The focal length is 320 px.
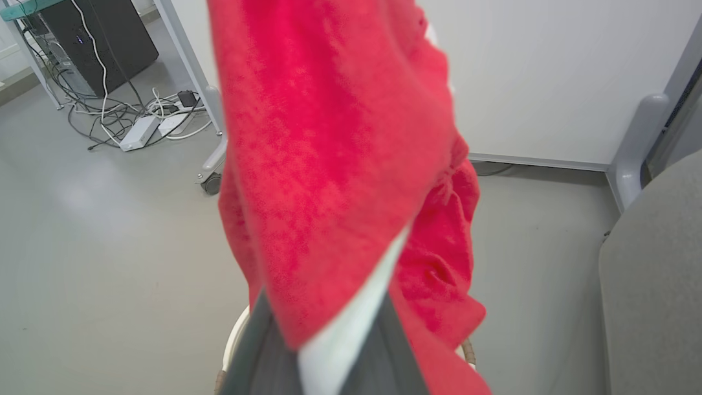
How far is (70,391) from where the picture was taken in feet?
1.82

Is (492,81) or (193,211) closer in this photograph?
(492,81)

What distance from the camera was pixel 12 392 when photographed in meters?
0.56

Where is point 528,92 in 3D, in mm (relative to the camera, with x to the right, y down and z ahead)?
(331, -195, 597)

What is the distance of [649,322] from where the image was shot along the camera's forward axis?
0.33 m

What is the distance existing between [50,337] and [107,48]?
159.9 cm

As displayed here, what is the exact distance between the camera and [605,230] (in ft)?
2.12

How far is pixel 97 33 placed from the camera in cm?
148.8

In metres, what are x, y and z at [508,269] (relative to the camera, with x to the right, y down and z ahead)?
(0.297, 0.136, 0.620)

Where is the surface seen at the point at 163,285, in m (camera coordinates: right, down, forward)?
(-0.429, 0.203, 0.692)

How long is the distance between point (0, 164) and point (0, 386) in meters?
1.21

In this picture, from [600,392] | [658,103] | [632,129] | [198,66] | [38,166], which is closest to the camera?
[600,392]

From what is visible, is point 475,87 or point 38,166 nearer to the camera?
point 475,87

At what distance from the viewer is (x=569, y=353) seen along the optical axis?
0.51m

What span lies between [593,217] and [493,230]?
0.20 meters

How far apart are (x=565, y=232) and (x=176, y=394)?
2.598ft

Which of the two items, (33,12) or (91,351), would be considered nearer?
(91,351)

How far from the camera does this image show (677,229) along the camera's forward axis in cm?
31.9

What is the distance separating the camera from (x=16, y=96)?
1872mm

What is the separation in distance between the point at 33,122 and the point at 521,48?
2236 millimetres

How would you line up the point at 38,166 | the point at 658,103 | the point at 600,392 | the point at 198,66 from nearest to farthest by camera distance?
the point at 600,392 → the point at 658,103 → the point at 198,66 → the point at 38,166

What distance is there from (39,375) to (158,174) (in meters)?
0.61

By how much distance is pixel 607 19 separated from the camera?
0.48 m
